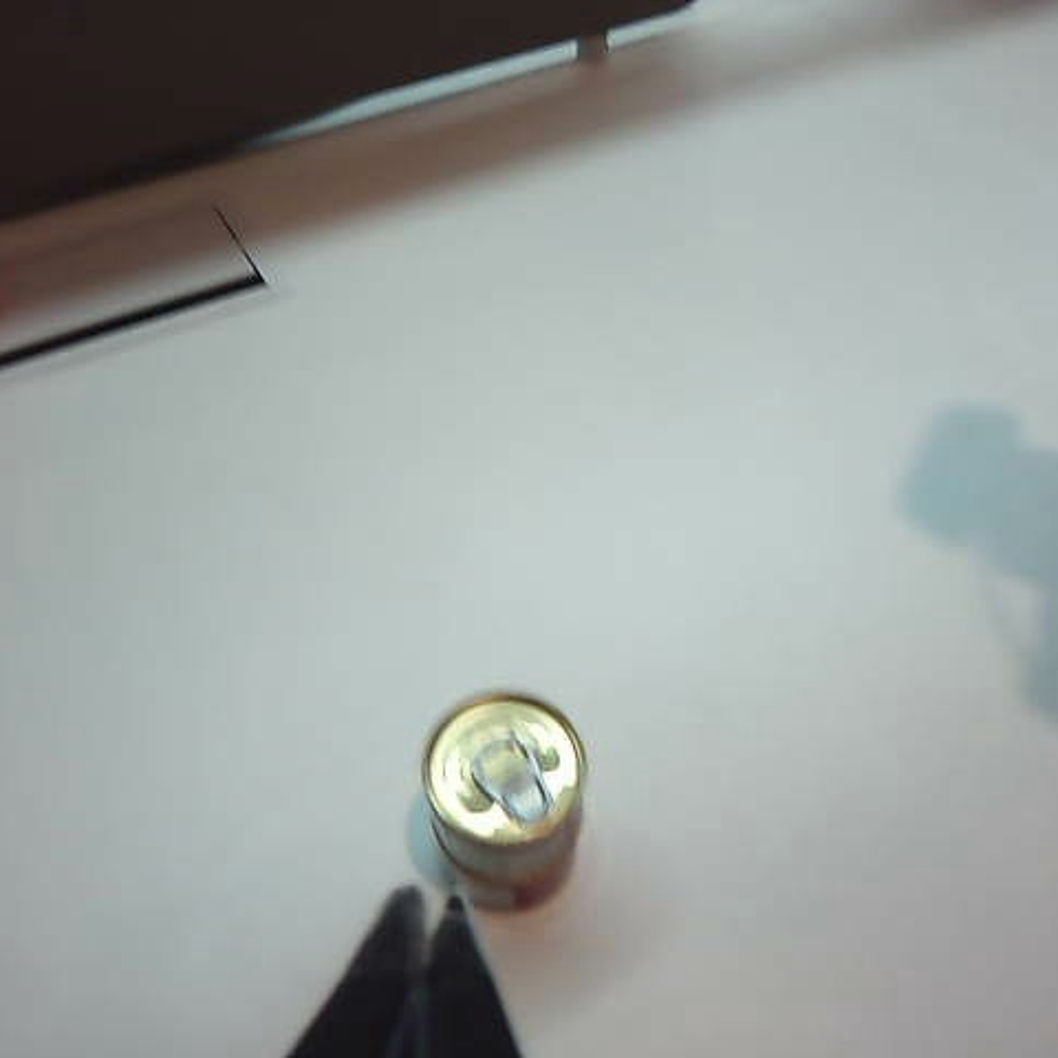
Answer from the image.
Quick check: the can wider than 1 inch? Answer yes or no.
Yes.
